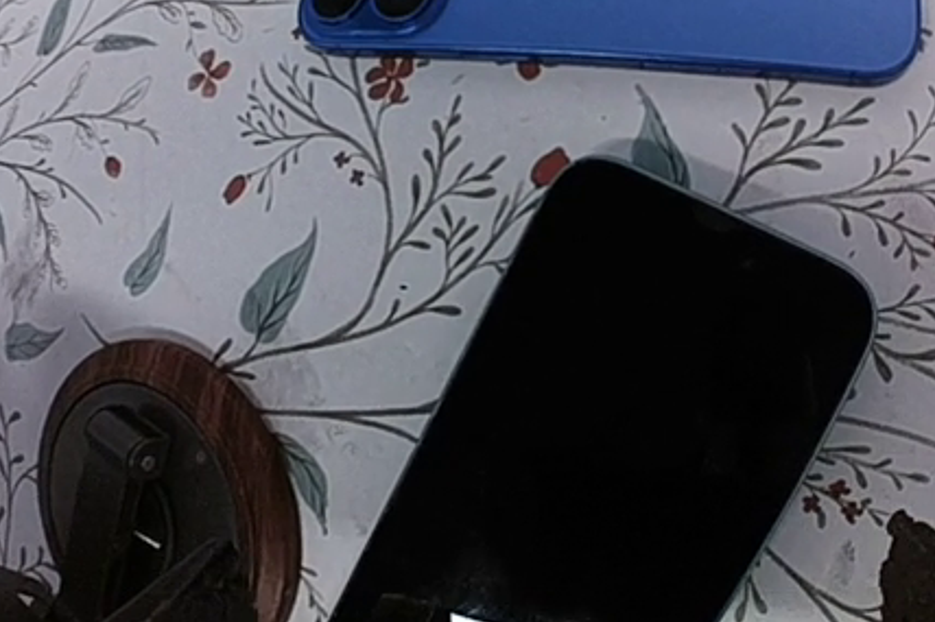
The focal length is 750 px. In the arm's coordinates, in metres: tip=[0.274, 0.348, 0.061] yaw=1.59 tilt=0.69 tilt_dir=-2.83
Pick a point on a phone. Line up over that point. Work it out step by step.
Phone: pixel (610, 437)
Going straight down, the gripper lands at: (619, 520)
Gap right in the image ≈ -0.002 m
Gap up in the image ≈ 0.017 m
Image right, in the arm's axes = (cos(yaw), sin(yaw)) = (cos(1.59), sin(1.59)) = (-0.019, 1.000)
Image up, in the arm's axes = (-sin(yaw), cos(yaw)) = (-1.000, -0.019)
Move = gap right * image right + gap up * image up = -0.002 * (-0.019, 1.000) + 0.017 * (-1.000, -0.019) = (-0.017, -0.002) m
Target = tip + move = (0.274, 0.348) + (-0.017, -0.002) = (0.257, 0.346) m
Length of the move = sqrt((-0.017)^2 + (-0.002)^2) = 0.017 m
Lined up before the move (within 0.02 m)? 0.017 < 0.02, so yes
